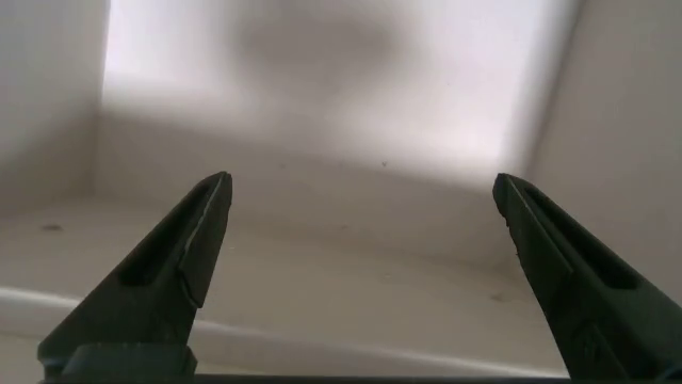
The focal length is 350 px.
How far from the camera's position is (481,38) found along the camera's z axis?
251 mm

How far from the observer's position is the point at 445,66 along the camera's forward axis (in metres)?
0.253

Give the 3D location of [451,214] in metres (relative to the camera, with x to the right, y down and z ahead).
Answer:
(0.086, 0.019, 0.276)

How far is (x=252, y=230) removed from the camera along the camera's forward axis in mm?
262

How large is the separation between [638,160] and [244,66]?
238 mm

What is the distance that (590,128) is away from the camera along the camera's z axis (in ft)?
0.699

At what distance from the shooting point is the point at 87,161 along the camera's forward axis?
25.1 cm

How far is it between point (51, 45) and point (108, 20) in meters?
0.042

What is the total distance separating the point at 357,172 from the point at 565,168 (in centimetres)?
13.8

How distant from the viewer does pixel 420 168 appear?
0.875 ft

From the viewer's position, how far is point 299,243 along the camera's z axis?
0.258 m

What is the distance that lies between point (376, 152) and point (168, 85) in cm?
15.3

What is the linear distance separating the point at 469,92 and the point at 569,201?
0.329 feet

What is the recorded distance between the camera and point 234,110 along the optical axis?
0.816 feet

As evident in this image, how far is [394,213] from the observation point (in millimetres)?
273

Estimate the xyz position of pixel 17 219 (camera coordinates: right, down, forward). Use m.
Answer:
(-0.196, 0.018, 0.213)

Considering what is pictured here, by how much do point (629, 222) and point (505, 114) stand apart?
0.374ft

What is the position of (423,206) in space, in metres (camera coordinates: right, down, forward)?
(0.064, 0.013, 0.273)
